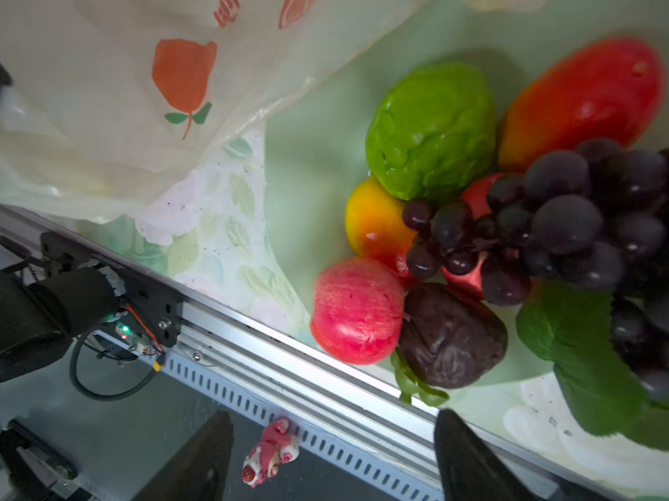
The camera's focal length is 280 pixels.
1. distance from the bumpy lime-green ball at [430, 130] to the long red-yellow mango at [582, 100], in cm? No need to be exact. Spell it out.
six centimetres
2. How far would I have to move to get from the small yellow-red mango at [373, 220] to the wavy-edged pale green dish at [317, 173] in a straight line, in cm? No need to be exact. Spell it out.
five centimetres
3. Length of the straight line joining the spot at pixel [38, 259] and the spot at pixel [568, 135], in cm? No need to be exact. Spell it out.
fifty-four centimetres
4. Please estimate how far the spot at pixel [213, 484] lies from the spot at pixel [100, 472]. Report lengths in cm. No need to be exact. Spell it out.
sixty-two centimetres
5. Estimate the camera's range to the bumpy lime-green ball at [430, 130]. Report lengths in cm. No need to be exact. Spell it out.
fourteen centimetres
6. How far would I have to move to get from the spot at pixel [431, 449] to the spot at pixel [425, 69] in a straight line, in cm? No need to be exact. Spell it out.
thirty-one centimetres
